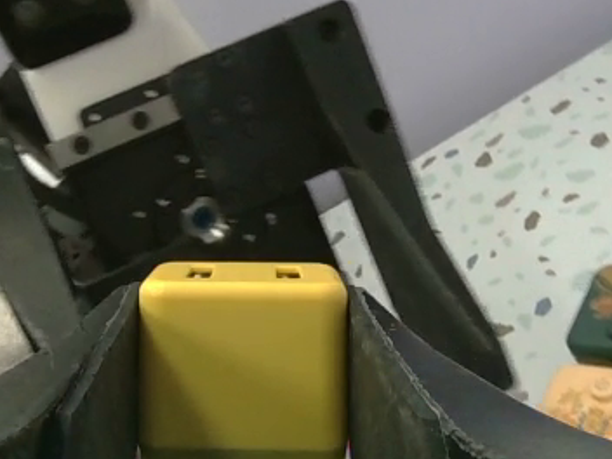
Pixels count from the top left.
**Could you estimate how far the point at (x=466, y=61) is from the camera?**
0.726 m

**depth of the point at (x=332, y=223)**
0.735 m

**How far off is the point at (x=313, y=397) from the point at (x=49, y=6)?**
0.143 m

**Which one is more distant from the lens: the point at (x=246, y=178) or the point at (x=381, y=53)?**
the point at (x=381, y=53)

